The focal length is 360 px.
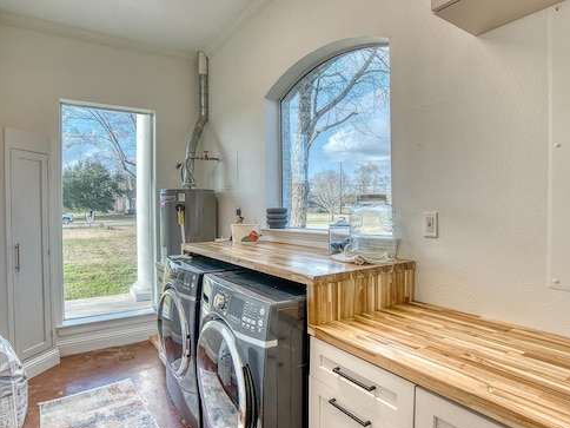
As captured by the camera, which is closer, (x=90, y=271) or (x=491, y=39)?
(x=491, y=39)

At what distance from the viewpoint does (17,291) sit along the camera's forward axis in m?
2.67

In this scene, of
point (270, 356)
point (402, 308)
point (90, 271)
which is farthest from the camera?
point (90, 271)

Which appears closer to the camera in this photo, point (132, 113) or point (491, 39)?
point (491, 39)

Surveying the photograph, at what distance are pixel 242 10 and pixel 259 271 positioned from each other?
7.30 ft

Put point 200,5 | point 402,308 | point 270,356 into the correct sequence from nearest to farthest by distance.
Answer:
point 270,356 → point 402,308 → point 200,5

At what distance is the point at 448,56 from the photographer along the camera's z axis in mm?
1630

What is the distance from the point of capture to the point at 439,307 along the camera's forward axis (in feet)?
5.42

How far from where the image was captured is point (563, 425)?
0.79 m

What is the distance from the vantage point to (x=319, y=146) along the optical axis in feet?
8.59

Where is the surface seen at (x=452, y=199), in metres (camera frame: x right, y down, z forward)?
(0.72, -0.06, 1.62)

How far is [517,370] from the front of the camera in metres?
1.04

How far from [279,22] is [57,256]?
8.88 feet

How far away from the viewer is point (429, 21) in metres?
1.70

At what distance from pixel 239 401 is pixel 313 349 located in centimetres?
37

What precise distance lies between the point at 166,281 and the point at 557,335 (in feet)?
6.65

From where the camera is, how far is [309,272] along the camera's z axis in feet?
4.86

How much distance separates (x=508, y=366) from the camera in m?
1.07

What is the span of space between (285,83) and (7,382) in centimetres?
268

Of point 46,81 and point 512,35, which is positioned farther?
point 46,81

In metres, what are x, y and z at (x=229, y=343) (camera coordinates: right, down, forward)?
(-0.24, 0.55, 1.51)

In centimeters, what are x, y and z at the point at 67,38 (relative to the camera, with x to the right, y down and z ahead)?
(-196, -158, 311)

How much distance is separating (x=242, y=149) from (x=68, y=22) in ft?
6.06
